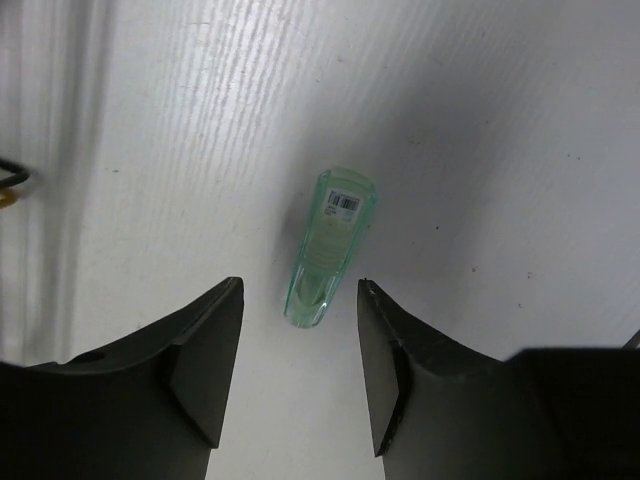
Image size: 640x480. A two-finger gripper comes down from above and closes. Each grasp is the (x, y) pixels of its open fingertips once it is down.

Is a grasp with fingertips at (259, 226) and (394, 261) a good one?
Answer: Yes

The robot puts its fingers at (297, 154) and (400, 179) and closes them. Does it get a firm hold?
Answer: No

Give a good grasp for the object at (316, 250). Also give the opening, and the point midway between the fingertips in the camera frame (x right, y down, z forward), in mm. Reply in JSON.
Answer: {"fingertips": [[279, 239], [373, 260]], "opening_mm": 48, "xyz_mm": [7, 3, 193]}

